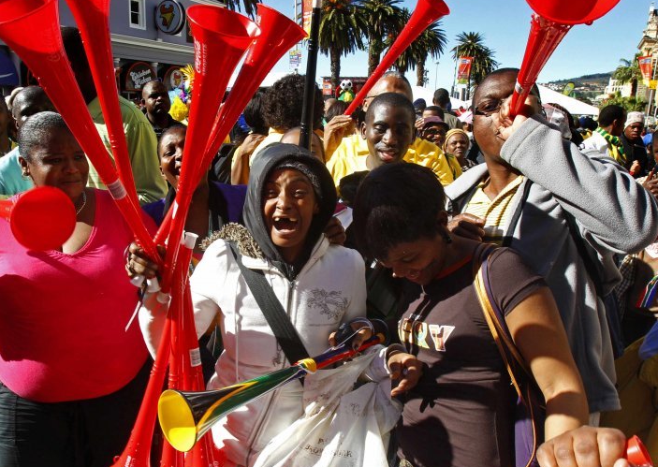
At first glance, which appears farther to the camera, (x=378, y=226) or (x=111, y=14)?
(x=111, y=14)

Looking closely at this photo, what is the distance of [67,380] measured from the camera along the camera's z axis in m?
2.12

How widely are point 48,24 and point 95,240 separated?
943mm

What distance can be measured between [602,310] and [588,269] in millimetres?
150

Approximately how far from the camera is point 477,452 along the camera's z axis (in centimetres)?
149

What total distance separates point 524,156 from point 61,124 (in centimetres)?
180

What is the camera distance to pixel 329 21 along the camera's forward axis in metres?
36.5

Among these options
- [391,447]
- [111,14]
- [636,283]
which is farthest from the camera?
[111,14]

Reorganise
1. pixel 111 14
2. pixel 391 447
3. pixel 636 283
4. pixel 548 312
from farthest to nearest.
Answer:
pixel 111 14
pixel 636 283
pixel 391 447
pixel 548 312

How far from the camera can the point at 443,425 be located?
1.56 meters

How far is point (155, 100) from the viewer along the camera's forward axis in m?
5.44

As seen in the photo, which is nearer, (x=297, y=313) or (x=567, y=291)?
(x=567, y=291)

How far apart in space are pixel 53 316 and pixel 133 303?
293 mm

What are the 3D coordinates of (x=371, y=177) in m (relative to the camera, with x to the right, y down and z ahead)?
(0.13, -0.17, 1.58)

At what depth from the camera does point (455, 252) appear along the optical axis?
5.11ft

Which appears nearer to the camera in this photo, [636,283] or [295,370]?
[295,370]

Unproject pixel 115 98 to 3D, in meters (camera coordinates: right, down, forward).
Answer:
(-0.62, -0.39, 1.54)

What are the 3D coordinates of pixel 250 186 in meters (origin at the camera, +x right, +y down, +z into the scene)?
(-0.29, -0.18, 1.97)

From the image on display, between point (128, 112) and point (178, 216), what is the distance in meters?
1.98

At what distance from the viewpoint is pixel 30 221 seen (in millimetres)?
1568

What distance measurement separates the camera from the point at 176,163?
3056mm

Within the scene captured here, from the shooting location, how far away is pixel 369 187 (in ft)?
5.12

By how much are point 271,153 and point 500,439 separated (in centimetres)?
123
